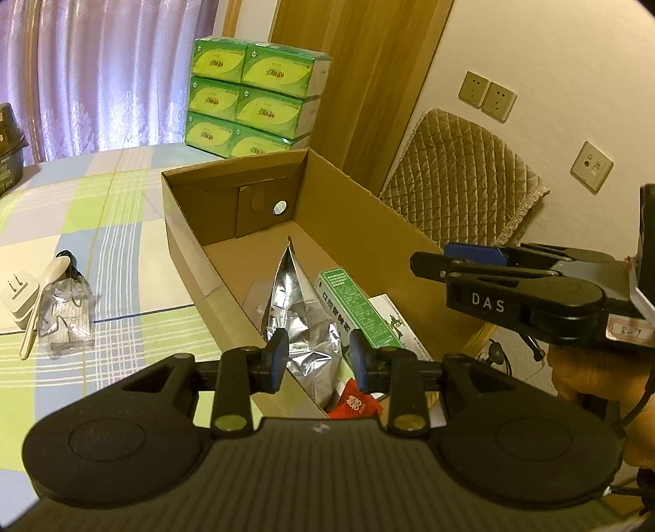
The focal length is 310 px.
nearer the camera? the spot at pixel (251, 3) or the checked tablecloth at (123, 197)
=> The checked tablecloth at (123, 197).
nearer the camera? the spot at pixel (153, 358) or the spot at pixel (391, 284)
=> The spot at pixel (153, 358).
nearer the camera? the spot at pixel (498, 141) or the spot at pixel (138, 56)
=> The spot at pixel (498, 141).
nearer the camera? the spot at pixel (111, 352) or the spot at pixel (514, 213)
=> The spot at pixel (111, 352).
